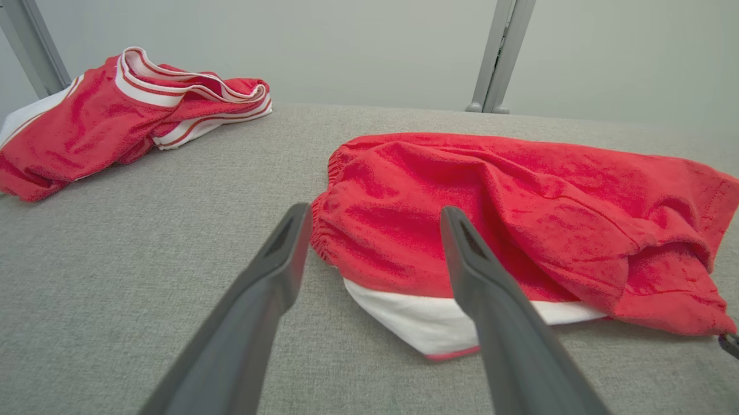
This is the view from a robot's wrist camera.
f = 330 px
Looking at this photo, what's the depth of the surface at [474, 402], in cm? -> 16.8
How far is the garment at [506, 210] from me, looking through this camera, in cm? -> 19.1
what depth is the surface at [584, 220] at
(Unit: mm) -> 183
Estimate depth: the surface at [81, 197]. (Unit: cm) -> 26.5
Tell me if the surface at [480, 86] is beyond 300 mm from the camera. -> yes
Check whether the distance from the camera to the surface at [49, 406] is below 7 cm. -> no
